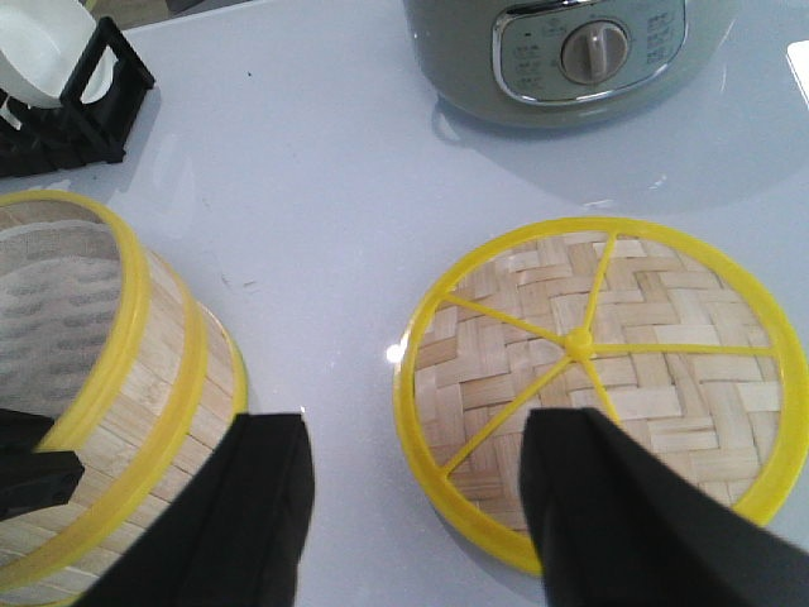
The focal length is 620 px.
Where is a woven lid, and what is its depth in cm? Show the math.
Pixel: (622, 316)
Edge pixels: (400, 428), (797, 341)
Span in pixels = sqrt((797 - 400)**2 + (428 - 341)**2) = 406 px
Physical span ~ 21.8 cm
Distance from the camera = focal length * physical span / span in pixels = 620 * 21.8 / 406 = 33.3 cm
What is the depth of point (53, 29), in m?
0.594
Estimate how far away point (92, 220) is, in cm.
38.2
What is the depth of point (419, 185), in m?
0.490
